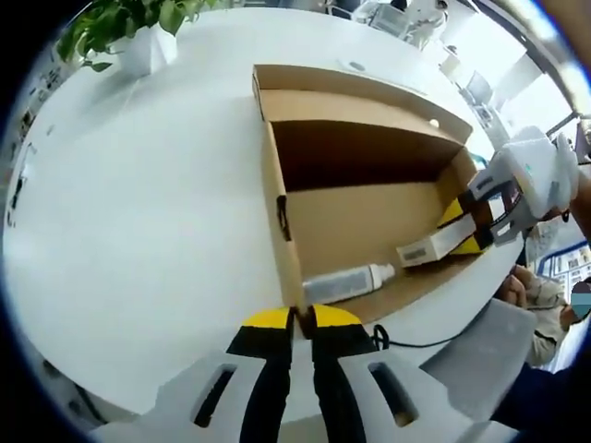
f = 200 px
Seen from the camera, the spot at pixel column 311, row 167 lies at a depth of 19.9 centimetres.
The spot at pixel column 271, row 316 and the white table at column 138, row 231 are 19.0 centimetres apart.
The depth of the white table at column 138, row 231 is 16.4 centimetres.
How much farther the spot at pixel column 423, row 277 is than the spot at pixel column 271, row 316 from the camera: 8.3 centimetres.
